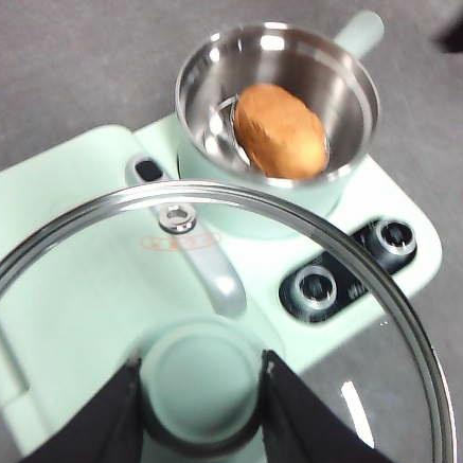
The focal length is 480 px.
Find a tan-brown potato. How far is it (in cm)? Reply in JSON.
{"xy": [280, 128], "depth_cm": 36.4}
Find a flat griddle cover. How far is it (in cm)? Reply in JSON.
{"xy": [57, 308], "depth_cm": 34.1}
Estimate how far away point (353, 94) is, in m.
0.387
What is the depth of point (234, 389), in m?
0.107
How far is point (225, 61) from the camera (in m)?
0.396
